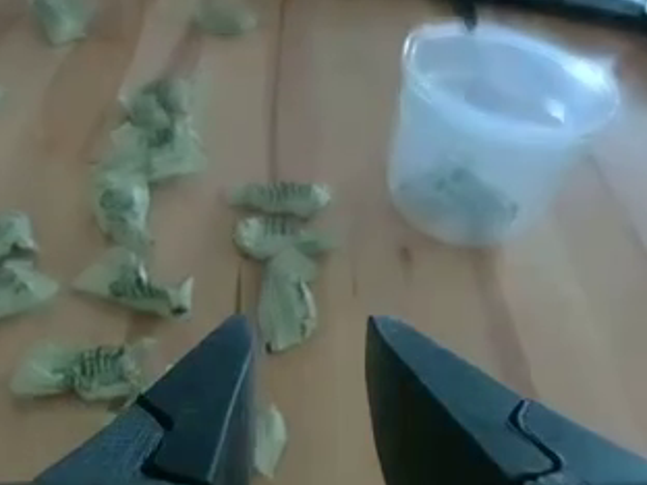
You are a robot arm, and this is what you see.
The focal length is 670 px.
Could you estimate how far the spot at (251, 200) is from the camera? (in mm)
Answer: I'd say 347 millimeters.
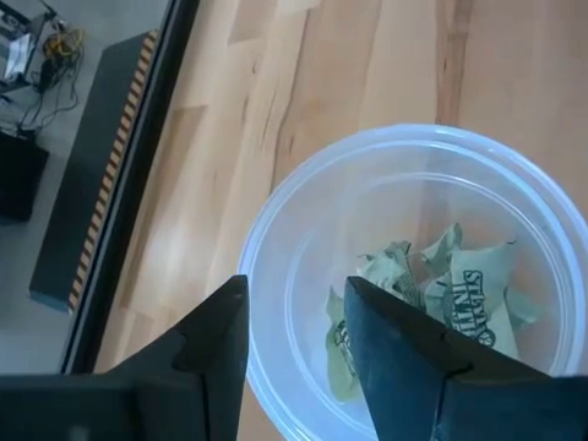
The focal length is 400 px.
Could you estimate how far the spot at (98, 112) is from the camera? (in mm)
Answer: I'd say 2046 millimeters.
